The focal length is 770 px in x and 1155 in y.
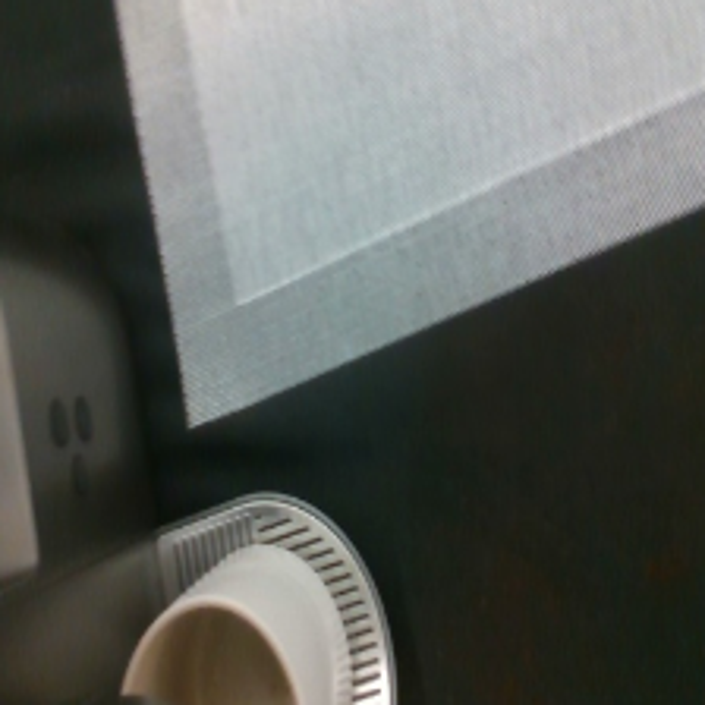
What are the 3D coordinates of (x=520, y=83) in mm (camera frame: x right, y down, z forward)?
(91, -104, 449)

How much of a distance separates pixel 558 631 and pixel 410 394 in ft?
0.40

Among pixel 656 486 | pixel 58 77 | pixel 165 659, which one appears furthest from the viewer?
pixel 58 77

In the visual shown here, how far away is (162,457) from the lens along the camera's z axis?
0.48 m

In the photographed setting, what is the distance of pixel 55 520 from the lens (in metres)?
0.36

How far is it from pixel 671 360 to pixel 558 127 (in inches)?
4.24

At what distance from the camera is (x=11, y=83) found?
50.1 cm

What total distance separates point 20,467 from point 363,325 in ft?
0.64

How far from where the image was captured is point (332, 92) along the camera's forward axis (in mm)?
469

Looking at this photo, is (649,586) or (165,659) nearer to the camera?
(165,659)

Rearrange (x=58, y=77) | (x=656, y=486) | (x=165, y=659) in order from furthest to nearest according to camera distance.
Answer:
(x=58, y=77), (x=656, y=486), (x=165, y=659)

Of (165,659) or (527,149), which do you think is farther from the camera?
(527,149)

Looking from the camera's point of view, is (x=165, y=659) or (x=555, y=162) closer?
(x=165, y=659)

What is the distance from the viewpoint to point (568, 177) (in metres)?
0.44

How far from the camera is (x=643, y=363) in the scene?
43.5 centimetres

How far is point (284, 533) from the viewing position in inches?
17.40

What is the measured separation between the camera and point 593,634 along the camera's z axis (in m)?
0.44

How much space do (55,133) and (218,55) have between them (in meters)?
0.11

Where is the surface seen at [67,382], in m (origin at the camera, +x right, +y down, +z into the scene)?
(-0.150, 0.010, 0.394)

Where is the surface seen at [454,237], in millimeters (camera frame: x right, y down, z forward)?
(53, -46, 455)

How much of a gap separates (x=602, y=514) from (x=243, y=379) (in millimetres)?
217

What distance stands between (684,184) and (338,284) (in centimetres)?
19.9

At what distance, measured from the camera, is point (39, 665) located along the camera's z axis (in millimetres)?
345
